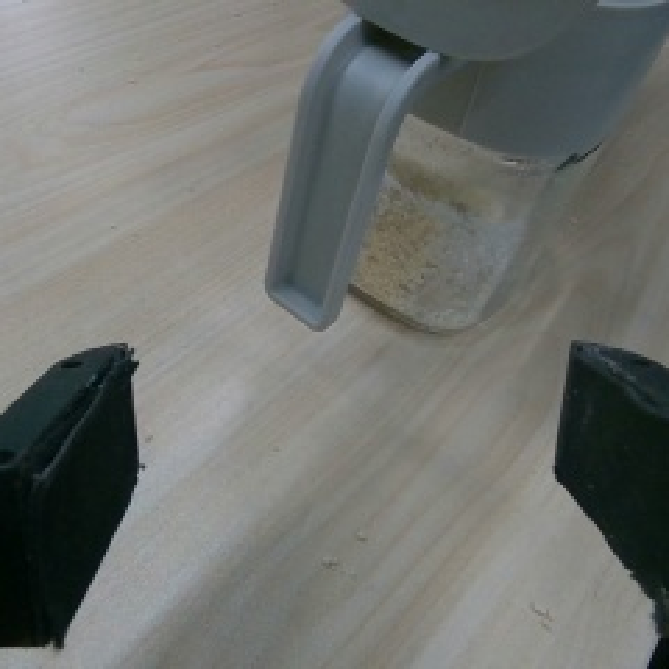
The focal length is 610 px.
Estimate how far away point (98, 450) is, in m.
0.082
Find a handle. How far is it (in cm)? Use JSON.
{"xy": [372, 71], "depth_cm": 12.3}
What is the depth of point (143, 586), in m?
0.138
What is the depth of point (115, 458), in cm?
8.8
